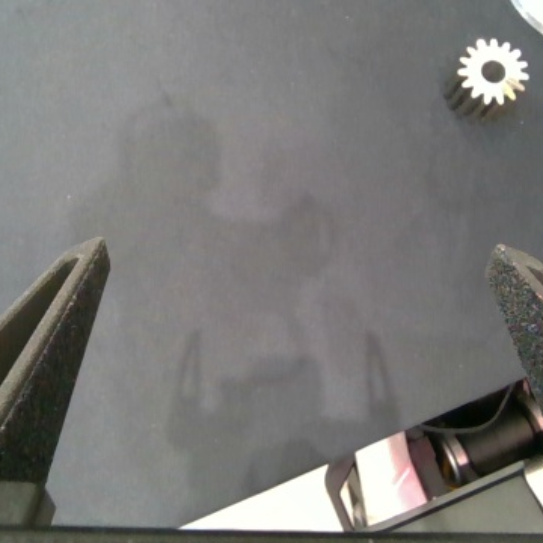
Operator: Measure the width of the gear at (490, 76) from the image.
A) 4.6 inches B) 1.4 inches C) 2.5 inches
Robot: B)
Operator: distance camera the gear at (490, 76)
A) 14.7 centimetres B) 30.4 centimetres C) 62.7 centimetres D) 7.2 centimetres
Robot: B)
